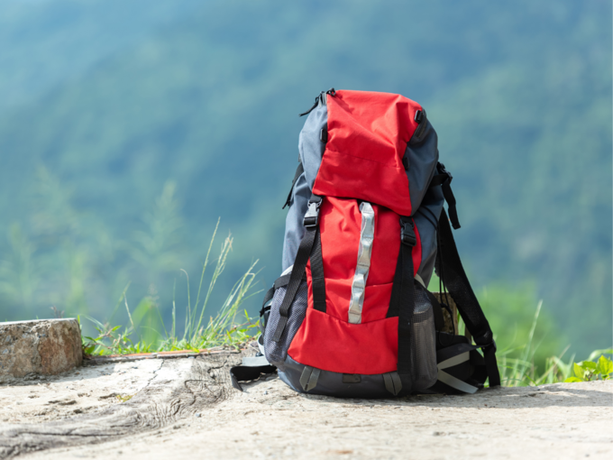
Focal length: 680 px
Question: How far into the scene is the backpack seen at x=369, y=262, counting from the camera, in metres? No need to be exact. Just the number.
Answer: 1.31

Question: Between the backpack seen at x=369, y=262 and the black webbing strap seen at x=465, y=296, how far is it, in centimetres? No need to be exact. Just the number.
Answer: 31

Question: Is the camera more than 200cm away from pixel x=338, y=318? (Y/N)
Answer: N

